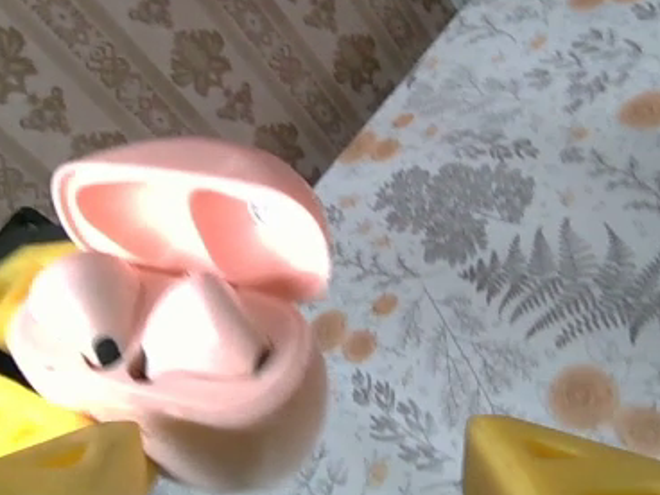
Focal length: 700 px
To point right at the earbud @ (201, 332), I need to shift 0.5in left and 0.7in up.
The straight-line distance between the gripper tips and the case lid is 1.5in.
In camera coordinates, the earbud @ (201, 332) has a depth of 3.4in.
